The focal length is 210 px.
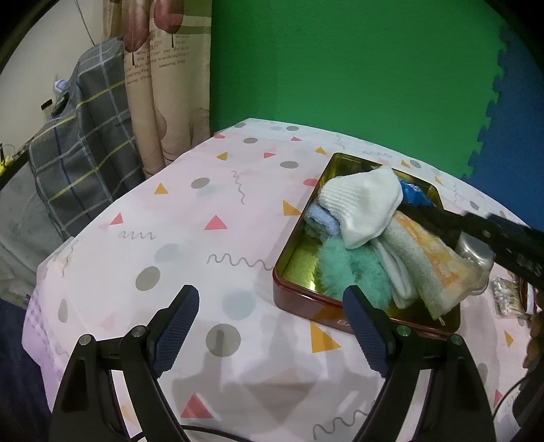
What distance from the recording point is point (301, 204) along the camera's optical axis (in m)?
0.281

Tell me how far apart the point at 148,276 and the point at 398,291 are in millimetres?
254

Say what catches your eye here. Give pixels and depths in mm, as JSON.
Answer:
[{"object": "white sock", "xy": [363, 204], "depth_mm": 182}, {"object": "light blue cloth", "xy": [321, 220], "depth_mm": 211}, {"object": "orange-and-white towel", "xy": [428, 268], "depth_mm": 131}]

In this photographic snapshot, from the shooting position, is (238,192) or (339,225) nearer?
(339,225)

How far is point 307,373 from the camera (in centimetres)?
14.2

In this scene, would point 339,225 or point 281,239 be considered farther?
point 281,239

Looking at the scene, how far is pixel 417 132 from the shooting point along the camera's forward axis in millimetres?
366

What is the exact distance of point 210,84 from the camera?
53.9 cm

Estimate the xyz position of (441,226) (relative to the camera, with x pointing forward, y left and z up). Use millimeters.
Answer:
(172, -186, 5)

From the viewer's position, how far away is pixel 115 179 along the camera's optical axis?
1.793 ft

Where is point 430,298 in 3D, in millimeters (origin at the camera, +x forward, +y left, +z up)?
(124, -126, -54)

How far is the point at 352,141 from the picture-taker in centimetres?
43.5

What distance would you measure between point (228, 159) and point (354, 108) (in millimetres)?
325

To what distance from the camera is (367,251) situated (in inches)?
7.54

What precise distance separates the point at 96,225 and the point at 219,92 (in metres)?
0.535

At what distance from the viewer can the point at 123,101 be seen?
48.0 centimetres

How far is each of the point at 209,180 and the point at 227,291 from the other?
20.0cm

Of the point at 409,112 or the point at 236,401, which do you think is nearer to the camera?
the point at 236,401
